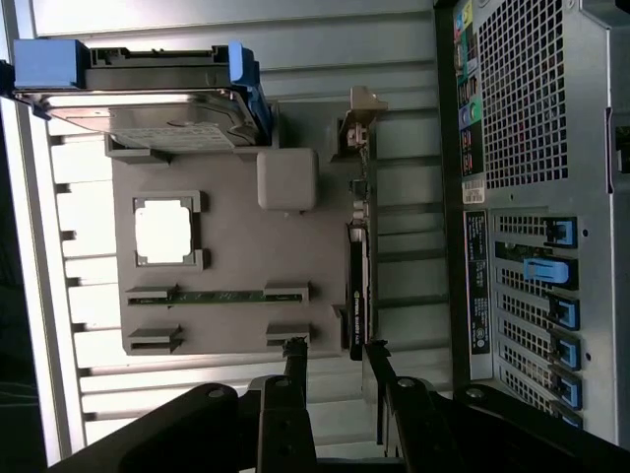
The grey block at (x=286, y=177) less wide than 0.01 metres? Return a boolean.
False

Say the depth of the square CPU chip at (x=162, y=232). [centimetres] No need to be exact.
31 centimetres from the camera.

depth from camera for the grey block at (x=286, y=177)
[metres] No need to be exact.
Roughly 0.18 metres from the viewpoint.

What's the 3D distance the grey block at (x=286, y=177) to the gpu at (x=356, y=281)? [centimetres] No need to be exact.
They're about 10 centimetres apart.

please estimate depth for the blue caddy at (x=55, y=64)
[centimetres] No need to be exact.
Depth: 16 centimetres.

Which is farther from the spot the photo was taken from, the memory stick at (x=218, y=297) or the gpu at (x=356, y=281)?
The memory stick.

